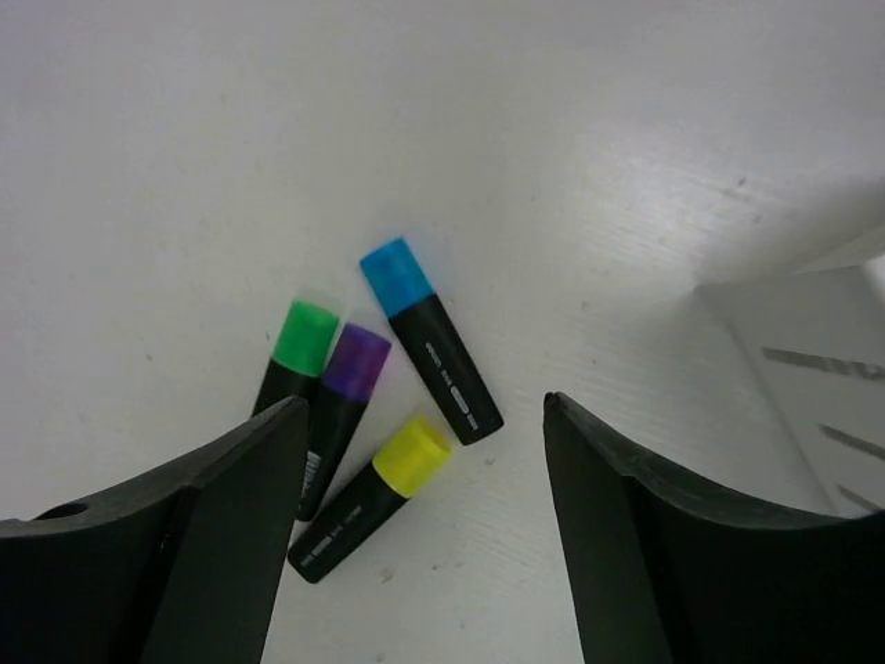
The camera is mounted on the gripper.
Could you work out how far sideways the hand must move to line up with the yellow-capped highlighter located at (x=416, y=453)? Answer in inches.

Left by 0.3 inches.

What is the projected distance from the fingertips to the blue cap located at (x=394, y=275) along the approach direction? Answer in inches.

4.3 inches.

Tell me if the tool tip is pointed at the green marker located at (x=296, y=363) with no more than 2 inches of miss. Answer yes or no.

No.

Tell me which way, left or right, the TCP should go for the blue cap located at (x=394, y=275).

Left.

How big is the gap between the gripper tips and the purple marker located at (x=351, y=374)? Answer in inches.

4.9 inches.

